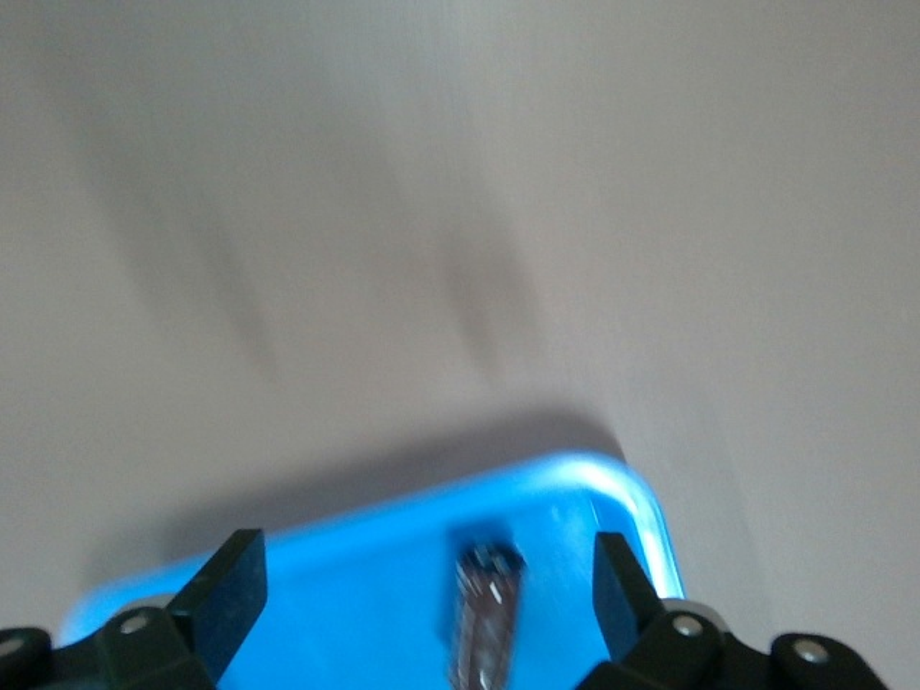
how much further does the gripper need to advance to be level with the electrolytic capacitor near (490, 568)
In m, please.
0.067 m

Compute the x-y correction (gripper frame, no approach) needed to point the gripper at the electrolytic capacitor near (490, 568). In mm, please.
Right by 21 mm; down by 36 mm

